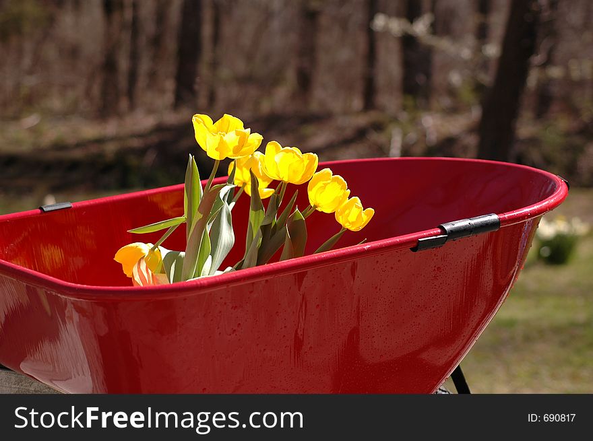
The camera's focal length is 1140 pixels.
How long is the yellow tulip near (x=224, y=137) please?
=> 6.9 cm
Looking at this photo, what's the depth of the black metal bracket near (x=459, y=231)?
=> 112.9 cm
Distance between the black metal bracket near (x=459, y=231) and the yellow tulip near (x=224, y=137) please
=> 25.4 cm
